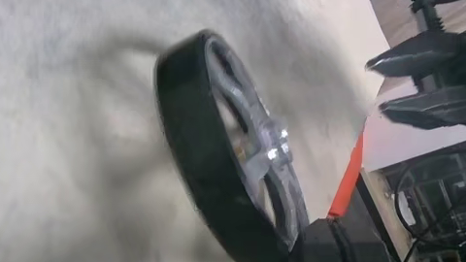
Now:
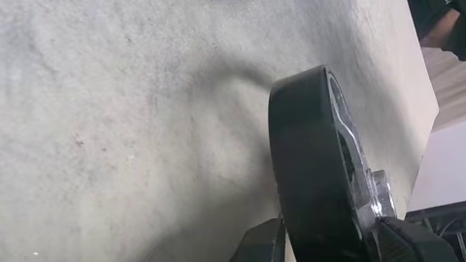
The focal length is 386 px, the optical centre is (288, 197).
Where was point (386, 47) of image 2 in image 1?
[319, 0]
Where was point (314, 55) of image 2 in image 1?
[224, 17]
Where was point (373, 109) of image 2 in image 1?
[304, 63]
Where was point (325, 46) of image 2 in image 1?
[241, 6]
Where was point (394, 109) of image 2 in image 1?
[330, 61]
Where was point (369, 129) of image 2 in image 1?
[300, 83]
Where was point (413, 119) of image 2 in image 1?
[356, 70]
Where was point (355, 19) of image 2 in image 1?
out of view
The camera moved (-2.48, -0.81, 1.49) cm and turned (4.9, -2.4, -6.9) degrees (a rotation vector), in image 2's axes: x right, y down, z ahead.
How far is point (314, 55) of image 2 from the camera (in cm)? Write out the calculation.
Same point in image 1: (224, 17)
Lens distortion: small
Without the rotation = (224, 17) rotated by (-4.9, 2.4, 6.9) degrees = (262, 51)
Parallax in x = 262 − 314 = -52 px
Pixels from centre = 262 − 288 = -26 px
Depth = (focal length × move right − pixels from centre × move ahead) / parallax = (386 × (-2.48) − (-26) × 1.49) / (-52) = (-957.28 − (-38.74)) / (-52) = -918.54 / (-52) = 17.7 cm
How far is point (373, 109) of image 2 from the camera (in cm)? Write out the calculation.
Same point in image 1: (304, 63)
Lens distortion: small
Without the rotation = (304, 63) rotated by (-4.9, 2.4, 6.9) degrees = (333, 102)
Parallax in x = 333 − 373 = -40 px
Pixels from centre = 333 − 288 = 45 px
Depth = (focal length × move right − pixels from centre × move ahead) / parallax = (386 × (-2.48) − 45 × 1.49) / (-40) = (-957.28 − 67.05) / (-40) = -1024.33 / (-40) = 25.6 cm
